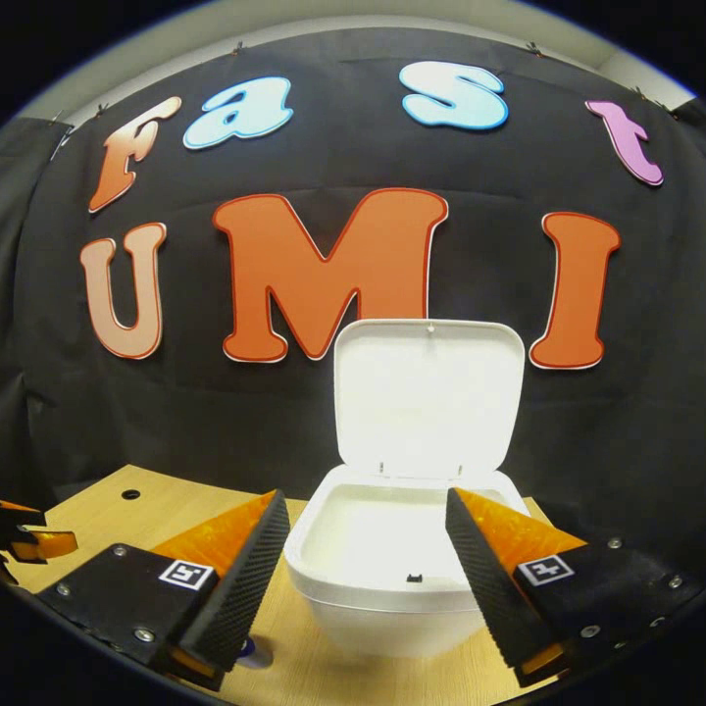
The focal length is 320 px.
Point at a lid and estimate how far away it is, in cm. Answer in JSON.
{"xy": [426, 371], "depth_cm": 28.9}
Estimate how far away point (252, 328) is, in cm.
46.5
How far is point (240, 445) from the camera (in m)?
0.575
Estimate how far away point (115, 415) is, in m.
0.603
